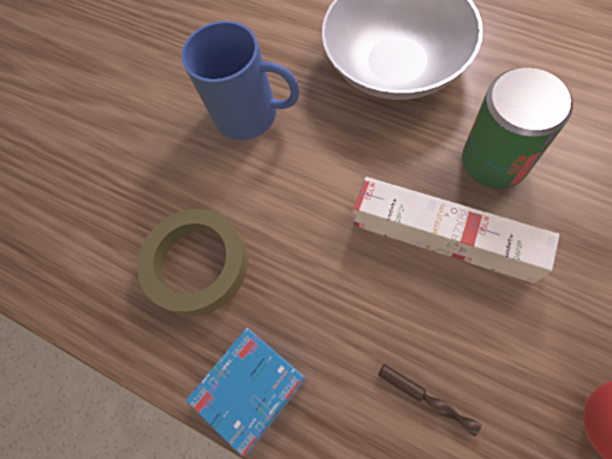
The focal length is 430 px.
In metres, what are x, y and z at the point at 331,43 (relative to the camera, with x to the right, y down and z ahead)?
(0.030, -0.222, 0.515)

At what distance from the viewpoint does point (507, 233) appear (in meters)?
0.40

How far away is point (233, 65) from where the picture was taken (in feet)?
1.67

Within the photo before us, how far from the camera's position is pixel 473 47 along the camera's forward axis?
1.580ft

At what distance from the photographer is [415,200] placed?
1.374 feet

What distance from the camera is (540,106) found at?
1.208ft

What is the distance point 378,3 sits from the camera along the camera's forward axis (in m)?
0.54

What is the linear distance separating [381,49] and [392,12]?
5.2 cm

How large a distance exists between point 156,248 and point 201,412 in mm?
169

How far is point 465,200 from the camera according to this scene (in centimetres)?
46.2

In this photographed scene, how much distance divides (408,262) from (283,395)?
0.586ft

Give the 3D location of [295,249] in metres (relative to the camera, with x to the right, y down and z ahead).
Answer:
(-0.011, 0.021, 0.465)

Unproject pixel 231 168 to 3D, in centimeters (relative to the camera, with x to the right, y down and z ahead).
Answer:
(-8.7, -7.1, 51.0)

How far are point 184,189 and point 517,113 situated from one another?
1.170 feet

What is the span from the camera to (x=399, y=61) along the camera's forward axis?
533mm

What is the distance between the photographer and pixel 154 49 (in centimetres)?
59.0
